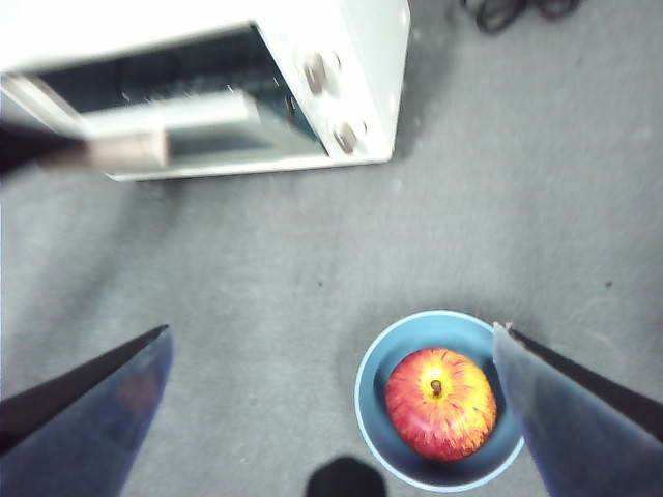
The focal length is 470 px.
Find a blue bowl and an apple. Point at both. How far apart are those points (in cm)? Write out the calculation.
Blue bowl: at (459, 331), depth ≈ 35.5 cm
Apple: at (440, 399), depth ≈ 31.0 cm
Offset in the image plane ≈ 4.4 cm
Depth offset = 35.5 - 31.0 = 4.5 cm
Distance = √(offset in the image plane² + depth offset²) = √(4.4² + 4.5²) = 6.3 cm
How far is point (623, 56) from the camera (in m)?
0.471
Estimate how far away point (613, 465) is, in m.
0.078
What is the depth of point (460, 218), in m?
0.442
